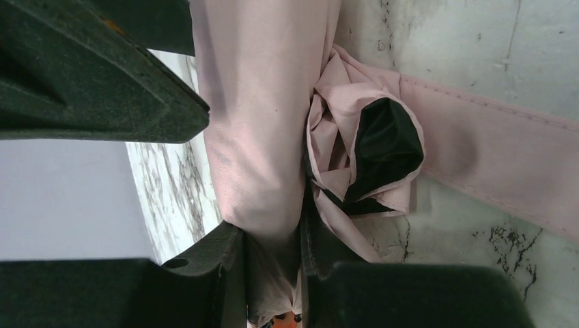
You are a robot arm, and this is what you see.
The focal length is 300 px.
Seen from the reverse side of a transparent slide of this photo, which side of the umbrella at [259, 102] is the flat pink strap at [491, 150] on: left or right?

Left

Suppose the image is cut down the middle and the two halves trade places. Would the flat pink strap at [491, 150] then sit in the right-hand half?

No

